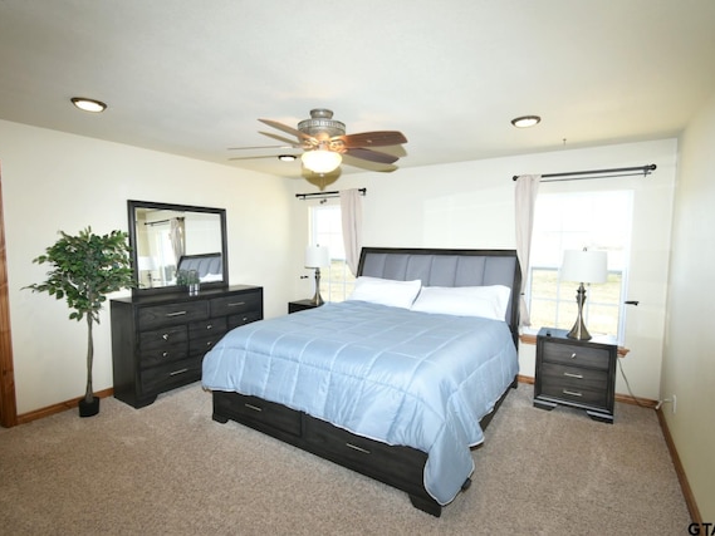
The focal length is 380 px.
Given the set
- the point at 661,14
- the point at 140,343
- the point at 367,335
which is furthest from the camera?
the point at 140,343

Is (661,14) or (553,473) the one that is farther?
(553,473)

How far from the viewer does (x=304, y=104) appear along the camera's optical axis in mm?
2541

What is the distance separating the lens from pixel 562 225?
391 cm

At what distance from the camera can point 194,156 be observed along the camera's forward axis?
166 inches

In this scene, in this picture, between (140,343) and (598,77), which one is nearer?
(598,77)

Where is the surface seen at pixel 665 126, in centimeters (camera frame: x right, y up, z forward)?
(243, 112, 299)

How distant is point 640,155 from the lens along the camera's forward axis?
3.48m

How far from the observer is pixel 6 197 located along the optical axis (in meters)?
3.03

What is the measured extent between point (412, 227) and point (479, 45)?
119 inches

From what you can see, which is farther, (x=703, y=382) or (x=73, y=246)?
(x=73, y=246)

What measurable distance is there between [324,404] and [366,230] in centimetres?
301

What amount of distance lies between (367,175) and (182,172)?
89.3 inches

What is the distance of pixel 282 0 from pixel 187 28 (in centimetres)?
50

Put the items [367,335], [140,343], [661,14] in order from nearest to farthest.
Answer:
1. [661,14]
2. [367,335]
3. [140,343]

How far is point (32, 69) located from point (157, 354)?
8.05ft

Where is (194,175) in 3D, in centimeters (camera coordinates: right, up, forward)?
(-192, 109, 440)

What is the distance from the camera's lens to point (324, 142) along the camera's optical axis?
2516mm

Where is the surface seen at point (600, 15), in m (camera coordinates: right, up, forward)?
(1.00, 1.04, 1.56)

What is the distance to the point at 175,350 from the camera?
12.3 feet

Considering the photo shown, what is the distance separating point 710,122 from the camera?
232 cm

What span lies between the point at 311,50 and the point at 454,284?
10.0 feet

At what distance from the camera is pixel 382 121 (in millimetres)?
2906
